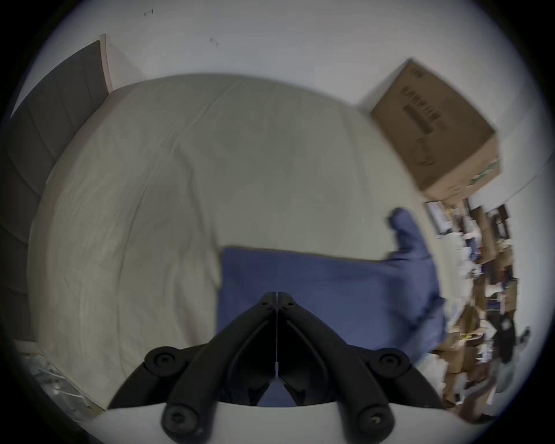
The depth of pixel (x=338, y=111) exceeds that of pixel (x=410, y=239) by 7.6 inches.
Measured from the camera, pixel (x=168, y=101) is 12.9 inches away.
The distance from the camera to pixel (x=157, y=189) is 9.4 inches.
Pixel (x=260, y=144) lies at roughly 13.4 inches from the camera.
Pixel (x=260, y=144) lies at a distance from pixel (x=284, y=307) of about 13.4 inches.
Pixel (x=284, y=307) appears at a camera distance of 3.4 inches.
